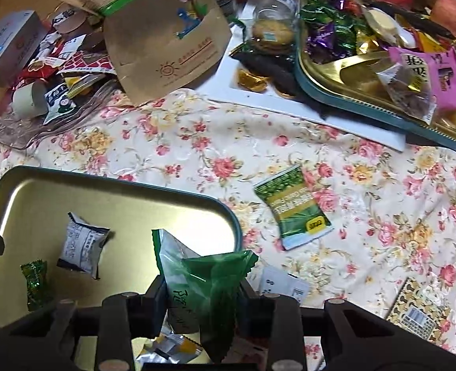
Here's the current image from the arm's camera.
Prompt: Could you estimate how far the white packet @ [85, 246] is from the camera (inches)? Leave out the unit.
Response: 10.1

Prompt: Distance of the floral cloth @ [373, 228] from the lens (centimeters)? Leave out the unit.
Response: 27.0

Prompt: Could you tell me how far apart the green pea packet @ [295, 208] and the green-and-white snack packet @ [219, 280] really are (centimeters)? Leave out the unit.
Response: 16.3

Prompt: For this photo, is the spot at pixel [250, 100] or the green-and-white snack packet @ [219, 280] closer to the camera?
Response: green-and-white snack packet @ [219, 280]

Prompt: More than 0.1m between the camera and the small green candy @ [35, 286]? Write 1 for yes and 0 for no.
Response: 1

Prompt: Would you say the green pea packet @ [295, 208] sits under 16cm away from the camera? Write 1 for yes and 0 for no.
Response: 0

